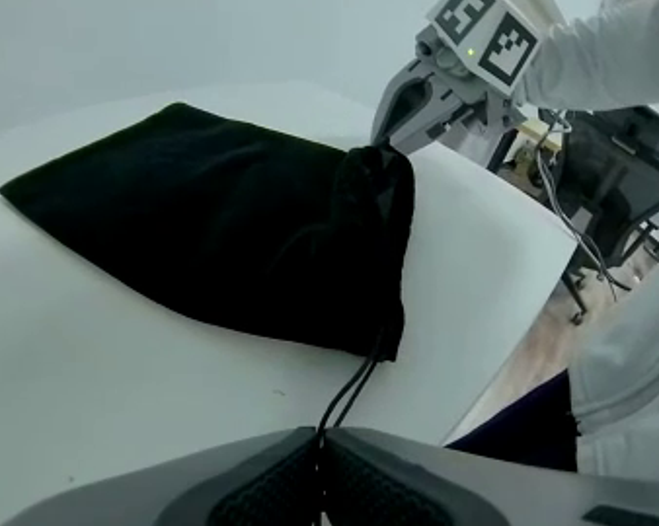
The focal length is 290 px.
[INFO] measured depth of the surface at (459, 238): 0.252 meters
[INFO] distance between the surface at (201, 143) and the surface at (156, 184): 0.086 meters
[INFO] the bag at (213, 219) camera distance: 0.194 meters
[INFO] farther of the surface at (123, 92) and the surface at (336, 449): The surface at (123, 92)
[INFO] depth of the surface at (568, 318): 1.336 meters
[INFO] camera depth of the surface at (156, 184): 0.213 meters
